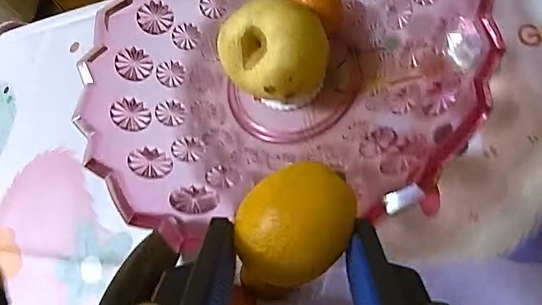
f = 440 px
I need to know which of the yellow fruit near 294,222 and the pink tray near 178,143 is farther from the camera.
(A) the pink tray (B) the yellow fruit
A

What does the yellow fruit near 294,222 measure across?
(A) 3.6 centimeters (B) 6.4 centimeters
A

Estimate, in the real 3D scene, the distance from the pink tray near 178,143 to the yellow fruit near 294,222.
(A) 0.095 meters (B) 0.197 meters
B

